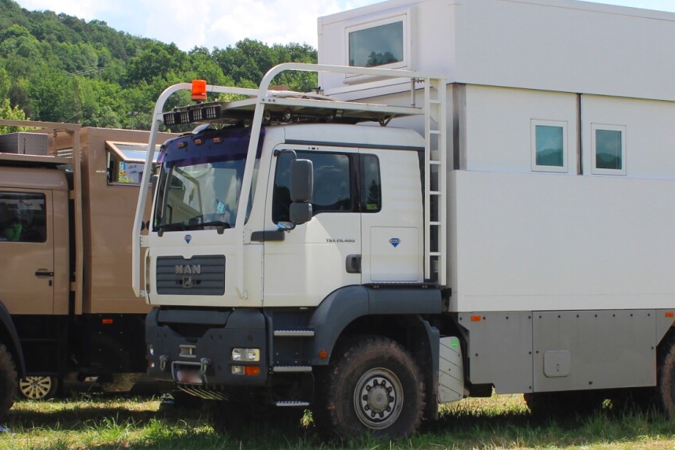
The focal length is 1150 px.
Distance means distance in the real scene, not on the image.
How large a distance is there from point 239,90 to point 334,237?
64.0 inches

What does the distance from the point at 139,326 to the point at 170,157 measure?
10.1 feet

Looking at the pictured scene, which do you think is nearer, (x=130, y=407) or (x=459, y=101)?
(x=459, y=101)

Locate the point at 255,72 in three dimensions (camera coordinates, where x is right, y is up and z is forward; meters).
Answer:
(-3.91, 7.23, 54.79)

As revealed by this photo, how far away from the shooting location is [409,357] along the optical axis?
10803 millimetres

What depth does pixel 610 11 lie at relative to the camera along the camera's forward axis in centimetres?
1244

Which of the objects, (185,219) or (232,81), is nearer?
(185,219)

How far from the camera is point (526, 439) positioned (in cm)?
1133

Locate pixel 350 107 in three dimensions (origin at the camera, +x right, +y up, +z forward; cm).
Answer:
(12, 112, 1096)

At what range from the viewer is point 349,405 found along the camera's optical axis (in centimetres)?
1042

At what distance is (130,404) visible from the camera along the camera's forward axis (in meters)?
15.4

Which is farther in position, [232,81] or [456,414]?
[232,81]

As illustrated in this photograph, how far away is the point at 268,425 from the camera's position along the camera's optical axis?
1178cm

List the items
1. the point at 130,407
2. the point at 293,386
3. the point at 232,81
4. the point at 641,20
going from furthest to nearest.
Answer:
the point at 232,81 > the point at 130,407 > the point at 641,20 > the point at 293,386

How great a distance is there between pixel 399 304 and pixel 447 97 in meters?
2.26

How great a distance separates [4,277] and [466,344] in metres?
5.22

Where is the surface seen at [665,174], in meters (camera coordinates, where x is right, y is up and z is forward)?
(3.60, 0.56, 12.69)

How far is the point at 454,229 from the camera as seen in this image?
11123mm

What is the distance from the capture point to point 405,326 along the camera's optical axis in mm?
11057

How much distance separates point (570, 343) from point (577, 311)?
1.14ft

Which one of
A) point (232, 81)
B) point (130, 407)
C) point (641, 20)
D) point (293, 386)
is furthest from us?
point (232, 81)

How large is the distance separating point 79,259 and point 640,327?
6.26 meters

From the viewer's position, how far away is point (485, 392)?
11610mm
